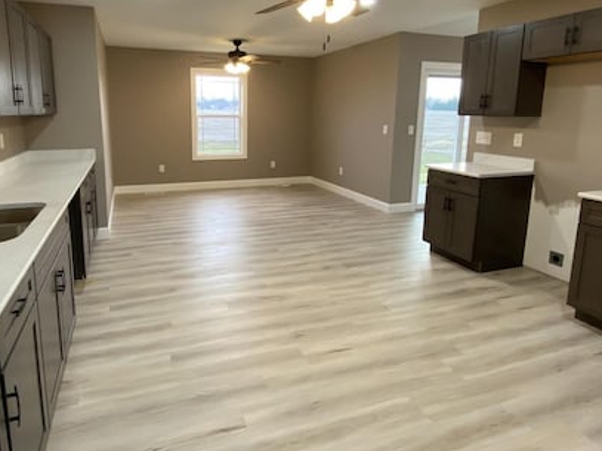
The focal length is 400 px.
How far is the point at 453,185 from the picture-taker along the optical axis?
402cm

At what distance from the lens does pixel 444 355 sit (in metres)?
2.69

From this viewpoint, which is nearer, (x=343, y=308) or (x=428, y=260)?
(x=343, y=308)

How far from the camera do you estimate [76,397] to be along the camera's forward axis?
2.07m

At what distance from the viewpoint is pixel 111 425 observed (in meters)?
1.93

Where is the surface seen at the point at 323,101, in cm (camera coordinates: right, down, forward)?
(38, -232, 729)

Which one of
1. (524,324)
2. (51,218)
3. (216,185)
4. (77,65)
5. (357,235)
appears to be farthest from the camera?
(216,185)

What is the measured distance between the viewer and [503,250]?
404cm

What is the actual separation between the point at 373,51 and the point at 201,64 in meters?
2.74

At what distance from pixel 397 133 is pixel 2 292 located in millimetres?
5241

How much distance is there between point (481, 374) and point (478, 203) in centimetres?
174

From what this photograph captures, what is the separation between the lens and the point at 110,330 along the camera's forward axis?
2.64 meters

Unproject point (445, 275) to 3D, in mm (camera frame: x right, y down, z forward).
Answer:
(1261, 416, 3874)

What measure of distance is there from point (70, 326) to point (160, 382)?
2.21ft

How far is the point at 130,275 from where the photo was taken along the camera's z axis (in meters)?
3.45

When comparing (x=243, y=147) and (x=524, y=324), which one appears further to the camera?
(x=243, y=147)

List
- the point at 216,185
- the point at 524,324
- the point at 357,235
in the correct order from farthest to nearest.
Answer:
the point at 216,185 → the point at 357,235 → the point at 524,324

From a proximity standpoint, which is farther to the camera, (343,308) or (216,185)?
(216,185)

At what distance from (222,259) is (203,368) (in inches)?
65.5

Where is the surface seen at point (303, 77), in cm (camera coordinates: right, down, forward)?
(3, -284, 741)

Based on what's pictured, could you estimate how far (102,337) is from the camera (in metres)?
2.56

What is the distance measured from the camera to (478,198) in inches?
150

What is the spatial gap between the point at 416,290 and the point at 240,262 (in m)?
1.58
